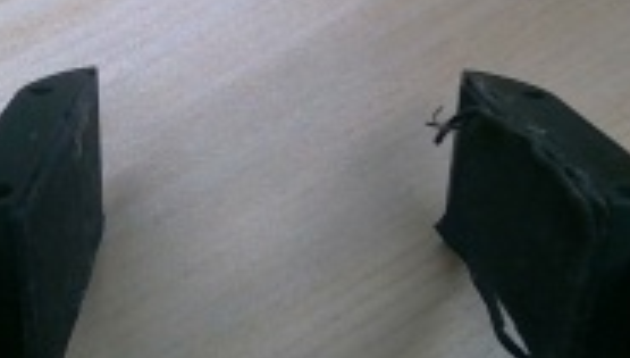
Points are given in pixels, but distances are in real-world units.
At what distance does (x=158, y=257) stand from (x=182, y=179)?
12 millimetres

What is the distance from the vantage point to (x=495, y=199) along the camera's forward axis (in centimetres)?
8.9

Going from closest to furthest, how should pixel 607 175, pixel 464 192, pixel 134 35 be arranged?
pixel 607 175, pixel 464 192, pixel 134 35

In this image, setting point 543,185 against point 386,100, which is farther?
point 386,100

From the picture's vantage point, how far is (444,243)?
0.115m

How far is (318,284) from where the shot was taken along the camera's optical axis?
11.0cm

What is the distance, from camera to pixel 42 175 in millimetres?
70

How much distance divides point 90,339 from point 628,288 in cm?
6.8

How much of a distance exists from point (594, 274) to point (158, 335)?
58 mm

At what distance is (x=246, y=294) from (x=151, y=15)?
0.049 m

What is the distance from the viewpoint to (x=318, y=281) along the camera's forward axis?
0.110 meters

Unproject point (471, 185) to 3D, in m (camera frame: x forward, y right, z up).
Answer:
(0.094, 0.019, -0.001)

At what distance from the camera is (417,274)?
0.113m

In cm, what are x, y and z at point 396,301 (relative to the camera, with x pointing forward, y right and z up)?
(11.1, 1.1, -1.7)

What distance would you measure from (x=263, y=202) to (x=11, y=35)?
0.050 m

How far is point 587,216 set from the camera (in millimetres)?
74

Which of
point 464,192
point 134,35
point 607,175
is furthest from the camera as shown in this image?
point 134,35

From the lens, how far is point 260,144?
0.116 metres

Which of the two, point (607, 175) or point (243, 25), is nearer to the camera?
point (607, 175)

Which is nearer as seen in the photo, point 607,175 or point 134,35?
point 607,175

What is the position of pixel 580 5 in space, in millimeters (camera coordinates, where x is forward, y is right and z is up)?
(133, 46, 31)

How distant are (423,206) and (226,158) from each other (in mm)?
31

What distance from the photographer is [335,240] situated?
113 millimetres
